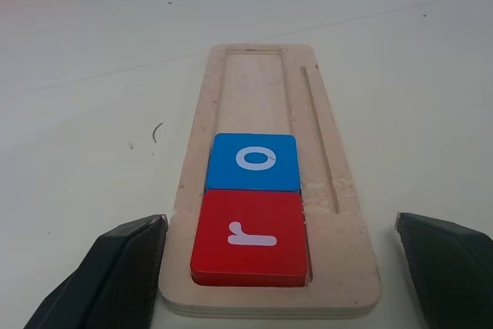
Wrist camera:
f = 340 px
**Question:** will need to grip the red block, how wide is it
Use cm. Round it.
**Answer:** approx. 3 cm

**Question:** Of the red block and the wooden tray, which one is farther from the camera?
**Answer:** the wooden tray

